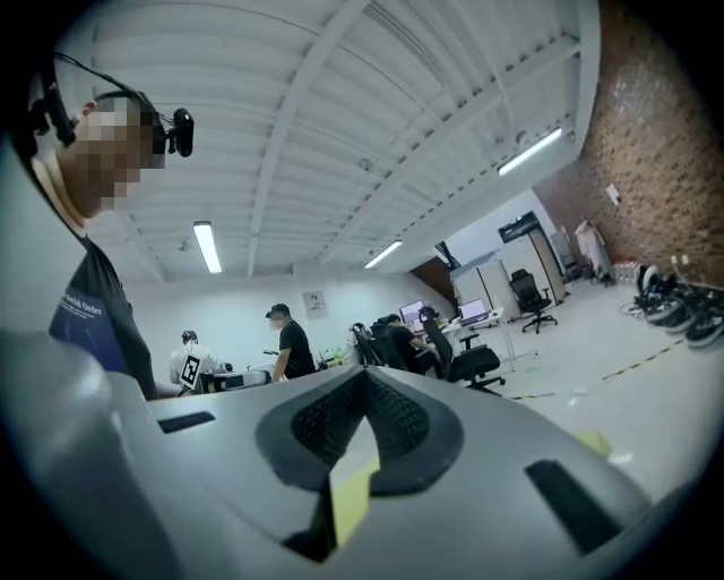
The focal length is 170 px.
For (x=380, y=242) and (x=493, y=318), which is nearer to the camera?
(x=493, y=318)

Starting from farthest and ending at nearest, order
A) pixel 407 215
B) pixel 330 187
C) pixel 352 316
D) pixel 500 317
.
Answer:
1. pixel 352 316
2. pixel 407 215
3. pixel 330 187
4. pixel 500 317

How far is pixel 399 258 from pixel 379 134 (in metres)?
3.535

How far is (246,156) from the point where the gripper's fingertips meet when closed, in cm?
205.1

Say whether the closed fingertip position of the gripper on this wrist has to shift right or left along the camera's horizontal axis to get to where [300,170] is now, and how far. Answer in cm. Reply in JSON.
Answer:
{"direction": "left", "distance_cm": 70.4}

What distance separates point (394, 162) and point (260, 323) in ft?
11.350

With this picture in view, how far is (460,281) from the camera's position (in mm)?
4356

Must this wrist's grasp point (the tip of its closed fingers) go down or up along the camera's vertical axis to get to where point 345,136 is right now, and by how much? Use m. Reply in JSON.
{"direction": "up", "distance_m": 1.551}

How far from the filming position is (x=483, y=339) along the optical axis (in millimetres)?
3228

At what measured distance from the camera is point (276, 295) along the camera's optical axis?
331.5 centimetres

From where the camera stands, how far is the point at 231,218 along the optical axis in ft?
6.073

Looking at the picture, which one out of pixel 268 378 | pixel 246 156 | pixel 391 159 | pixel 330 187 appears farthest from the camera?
pixel 330 187

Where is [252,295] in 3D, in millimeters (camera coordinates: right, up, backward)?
(-2229, -193, -3058)

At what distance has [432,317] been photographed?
1798mm

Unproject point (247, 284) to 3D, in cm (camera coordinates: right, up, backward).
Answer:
(-237.7, 1.2, -306.9)

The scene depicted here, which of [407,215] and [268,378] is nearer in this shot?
[268,378]

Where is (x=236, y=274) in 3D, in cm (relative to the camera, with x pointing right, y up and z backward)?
(-261.2, 22.2, -302.6)

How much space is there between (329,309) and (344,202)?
233.9 cm

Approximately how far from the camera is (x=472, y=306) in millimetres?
2120

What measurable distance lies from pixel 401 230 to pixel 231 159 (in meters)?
3.391

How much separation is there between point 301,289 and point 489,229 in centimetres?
716.2

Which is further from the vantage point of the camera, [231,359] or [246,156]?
[231,359]

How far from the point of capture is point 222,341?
2.439m

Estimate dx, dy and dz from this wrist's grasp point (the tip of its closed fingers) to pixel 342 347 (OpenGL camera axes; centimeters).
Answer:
(-47.0, -129.4, -346.8)

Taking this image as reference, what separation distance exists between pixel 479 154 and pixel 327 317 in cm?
413.1

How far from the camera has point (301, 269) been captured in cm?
382.4

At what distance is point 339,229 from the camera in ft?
9.931
